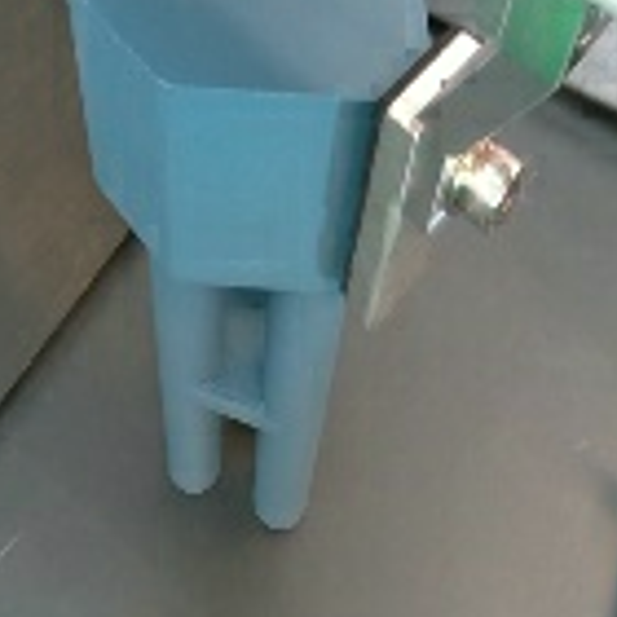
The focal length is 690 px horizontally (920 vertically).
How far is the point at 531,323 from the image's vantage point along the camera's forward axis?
11.44 inches

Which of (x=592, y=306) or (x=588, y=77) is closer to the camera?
(x=592, y=306)

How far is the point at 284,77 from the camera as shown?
0.13 m

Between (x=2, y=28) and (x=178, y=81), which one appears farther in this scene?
(x=2, y=28)

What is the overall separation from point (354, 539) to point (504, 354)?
0.285ft

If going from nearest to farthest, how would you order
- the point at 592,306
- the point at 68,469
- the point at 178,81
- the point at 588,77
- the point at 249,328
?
the point at 178,81
the point at 249,328
the point at 68,469
the point at 592,306
the point at 588,77

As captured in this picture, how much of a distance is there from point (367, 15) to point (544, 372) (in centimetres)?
17.1

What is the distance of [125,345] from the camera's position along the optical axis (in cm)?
26.0

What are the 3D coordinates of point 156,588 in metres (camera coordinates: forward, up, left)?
(0.222, -0.069, 0.050)

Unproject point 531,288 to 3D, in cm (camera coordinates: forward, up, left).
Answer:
(29.9, 0.6, -9.1)

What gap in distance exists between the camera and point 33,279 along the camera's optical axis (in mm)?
242

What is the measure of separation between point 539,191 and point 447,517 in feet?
0.44

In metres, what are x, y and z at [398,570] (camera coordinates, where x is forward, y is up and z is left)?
(0.237, -0.066, -0.030)

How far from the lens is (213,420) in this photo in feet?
0.67

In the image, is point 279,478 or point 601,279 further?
point 601,279

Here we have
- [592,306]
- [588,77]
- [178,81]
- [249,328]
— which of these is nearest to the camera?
[178,81]

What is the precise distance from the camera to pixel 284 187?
5.70 inches

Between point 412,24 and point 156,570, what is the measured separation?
15.4cm

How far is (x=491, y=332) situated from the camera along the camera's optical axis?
0.29 metres

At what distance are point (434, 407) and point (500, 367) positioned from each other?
3.1cm

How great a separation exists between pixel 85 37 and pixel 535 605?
0.639 feet

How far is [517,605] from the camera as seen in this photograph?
0.24 metres

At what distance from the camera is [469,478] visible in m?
0.26
